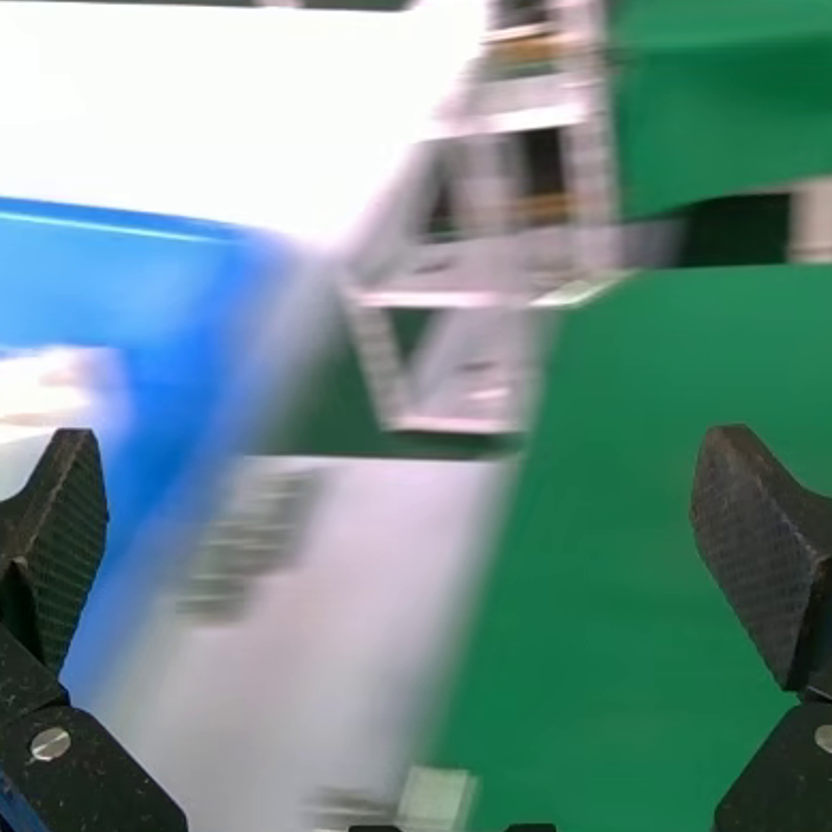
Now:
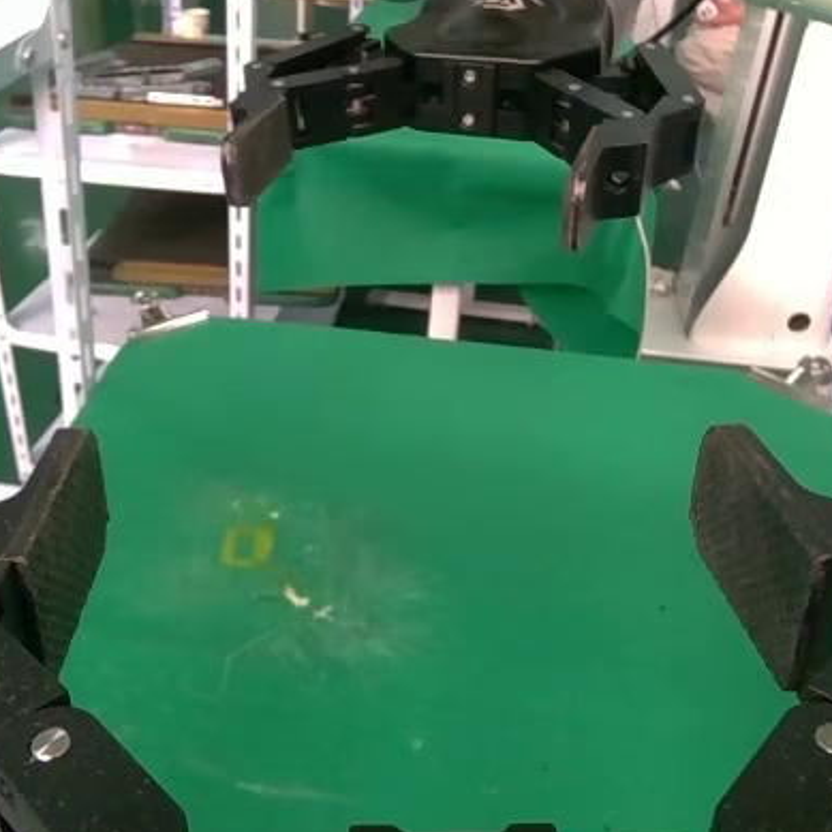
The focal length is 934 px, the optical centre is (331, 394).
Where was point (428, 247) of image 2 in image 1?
[812, 137]
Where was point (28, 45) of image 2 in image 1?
[476, 63]
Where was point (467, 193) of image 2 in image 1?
out of view
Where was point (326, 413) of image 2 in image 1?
[788, 366]
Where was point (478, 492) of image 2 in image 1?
out of view
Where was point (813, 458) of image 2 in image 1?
out of view
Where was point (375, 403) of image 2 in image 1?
out of view
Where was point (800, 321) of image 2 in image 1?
out of view
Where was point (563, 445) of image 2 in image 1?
out of view
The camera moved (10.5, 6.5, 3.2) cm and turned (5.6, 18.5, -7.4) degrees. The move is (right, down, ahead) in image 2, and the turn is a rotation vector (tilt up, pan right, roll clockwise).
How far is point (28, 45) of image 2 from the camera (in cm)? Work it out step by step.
In image 1: (476, 63)
Lens distortion: small
Corrected for the turn = (476, 63) rotated by (-5.6, -18.5, 7.4) degrees = (207, 165)
Shift in x = 207 − 28 = 179 px
Pixels from centre = 207 − 331 = -124 px
Depth = (focal length × move right − pixels from centre × move ahead) ÷ shift = (934 × 10.5 − (-124) × 3.2) ÷ 179 = (9807 − (-396.8)) ÷ 179 = 10203.8 ÷ 179 = 57.0 cm
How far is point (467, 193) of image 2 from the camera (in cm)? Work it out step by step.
In image 1: out of view, so can't triangulate
Depth ≈ 137.6 cm
